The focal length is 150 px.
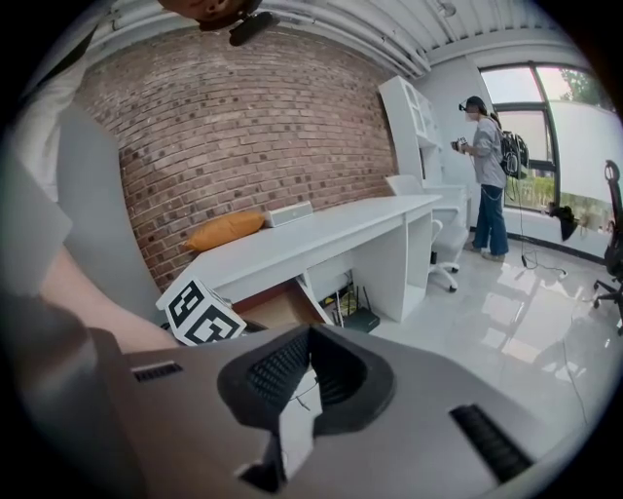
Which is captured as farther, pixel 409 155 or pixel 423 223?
pixel 409 155

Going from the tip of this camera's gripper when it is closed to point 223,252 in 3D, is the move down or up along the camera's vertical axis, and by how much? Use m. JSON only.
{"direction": "up", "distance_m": 0.044}

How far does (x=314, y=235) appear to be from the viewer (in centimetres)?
40.1

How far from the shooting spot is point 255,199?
30.76 inches

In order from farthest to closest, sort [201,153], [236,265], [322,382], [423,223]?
[423,223]
[201,153]
[236,265]
[322,382]

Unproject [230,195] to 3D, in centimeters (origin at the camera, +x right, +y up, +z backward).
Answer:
(-45.6, 30.0, -70.8)

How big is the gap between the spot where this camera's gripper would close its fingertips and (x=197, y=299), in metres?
0.139

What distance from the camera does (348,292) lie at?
1.143 m

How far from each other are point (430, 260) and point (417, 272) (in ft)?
1.043

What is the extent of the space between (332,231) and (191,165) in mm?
814

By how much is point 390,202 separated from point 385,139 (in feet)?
3.476

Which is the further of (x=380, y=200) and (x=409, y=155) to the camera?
(x=409, y=155)

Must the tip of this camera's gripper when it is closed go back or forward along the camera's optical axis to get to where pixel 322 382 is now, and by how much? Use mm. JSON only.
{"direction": "back", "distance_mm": 21}

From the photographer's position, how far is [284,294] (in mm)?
507

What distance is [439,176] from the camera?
143.8 centimetres

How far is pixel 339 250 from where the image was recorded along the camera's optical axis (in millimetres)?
460

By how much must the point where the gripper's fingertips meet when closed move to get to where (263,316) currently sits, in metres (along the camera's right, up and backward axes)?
(-0.162, -0.168, -0.344)

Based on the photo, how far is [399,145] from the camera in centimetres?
114.5

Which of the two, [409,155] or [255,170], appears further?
[409,155]

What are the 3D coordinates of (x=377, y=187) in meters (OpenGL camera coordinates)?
(0.601, 0.594, -1.257)

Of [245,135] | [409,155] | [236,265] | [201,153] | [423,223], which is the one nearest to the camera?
[236,265]

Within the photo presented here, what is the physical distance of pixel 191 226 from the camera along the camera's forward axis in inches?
25.08

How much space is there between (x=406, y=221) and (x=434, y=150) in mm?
1783

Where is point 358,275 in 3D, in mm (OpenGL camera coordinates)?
(324, -180, -1019)

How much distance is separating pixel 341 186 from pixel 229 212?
0.800 meters

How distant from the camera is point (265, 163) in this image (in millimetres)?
758

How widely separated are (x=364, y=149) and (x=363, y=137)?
11.1 centimetres
